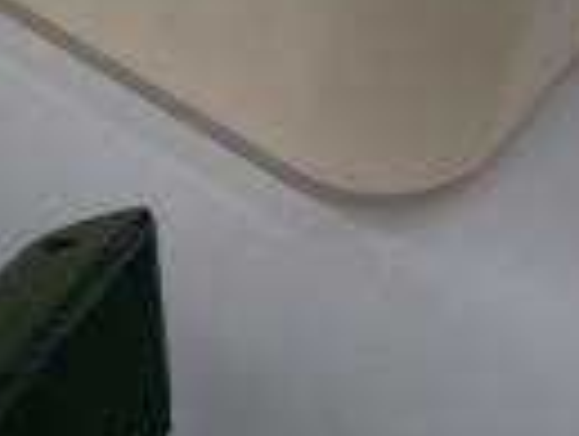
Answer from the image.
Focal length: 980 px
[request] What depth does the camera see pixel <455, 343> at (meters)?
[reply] Close to 0.144 meters.
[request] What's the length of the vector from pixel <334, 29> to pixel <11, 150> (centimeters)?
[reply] Around 6.6 centimeters, point to point.
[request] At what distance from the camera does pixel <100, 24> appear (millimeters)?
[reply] About 163 millimeters.
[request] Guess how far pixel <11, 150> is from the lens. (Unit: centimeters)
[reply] Somewhere near 16.5 centimeters.
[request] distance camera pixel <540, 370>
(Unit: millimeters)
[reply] About 142 millimeters from the camera.
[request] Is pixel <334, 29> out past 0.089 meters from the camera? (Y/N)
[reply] Y.
